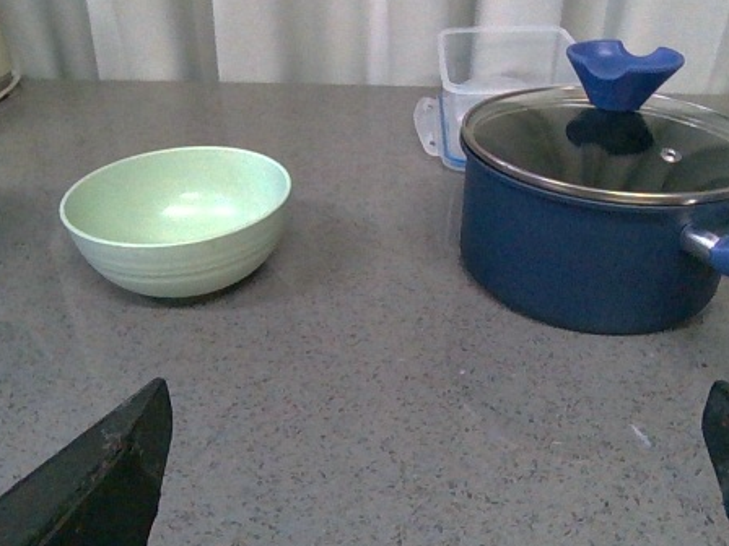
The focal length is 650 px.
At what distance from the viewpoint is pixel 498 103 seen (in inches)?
16.51

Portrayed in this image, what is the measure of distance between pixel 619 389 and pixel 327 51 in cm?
56.9

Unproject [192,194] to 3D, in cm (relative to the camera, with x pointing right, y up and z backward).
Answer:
(-11.8, 5.5, -44.7)

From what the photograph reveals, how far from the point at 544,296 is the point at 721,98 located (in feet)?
1.746

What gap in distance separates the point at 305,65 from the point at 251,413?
1.839 ft

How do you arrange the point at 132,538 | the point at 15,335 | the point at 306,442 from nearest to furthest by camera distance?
the point at 132,538
the point at 306,442
the point at 15,335

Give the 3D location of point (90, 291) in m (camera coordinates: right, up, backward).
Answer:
(-0.169, -0.011, -0.401)

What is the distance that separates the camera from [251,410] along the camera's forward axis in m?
0.313

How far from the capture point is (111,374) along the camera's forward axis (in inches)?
13.25

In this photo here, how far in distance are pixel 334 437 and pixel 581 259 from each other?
0.506 ft

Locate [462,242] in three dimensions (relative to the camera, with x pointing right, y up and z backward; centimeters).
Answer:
(6.3, 1.9, -41.4)

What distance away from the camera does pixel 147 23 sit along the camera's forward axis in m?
0.738

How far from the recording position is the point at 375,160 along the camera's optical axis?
57.2 cm

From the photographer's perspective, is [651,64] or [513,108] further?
[513,108]

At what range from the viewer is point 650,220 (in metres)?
0.311

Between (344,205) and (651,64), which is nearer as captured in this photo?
(651,64)

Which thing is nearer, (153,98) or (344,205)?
(344,205)

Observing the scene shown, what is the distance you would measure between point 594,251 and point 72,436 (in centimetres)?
26.7

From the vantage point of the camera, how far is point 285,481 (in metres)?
0.276

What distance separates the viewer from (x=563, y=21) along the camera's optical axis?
2.360 ft

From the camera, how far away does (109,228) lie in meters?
0.404

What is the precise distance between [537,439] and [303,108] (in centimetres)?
50.2

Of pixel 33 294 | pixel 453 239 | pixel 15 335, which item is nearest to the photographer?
pixel 15 335
